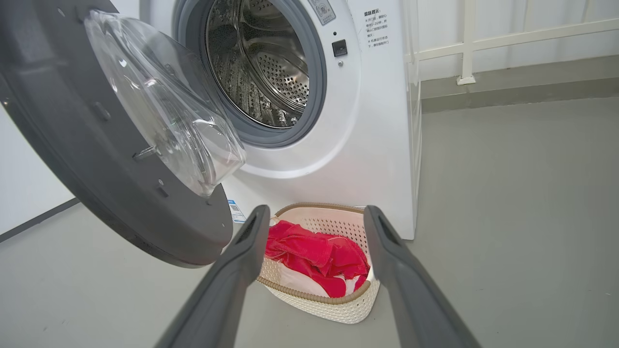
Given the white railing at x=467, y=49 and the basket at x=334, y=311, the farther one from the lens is the white railing.
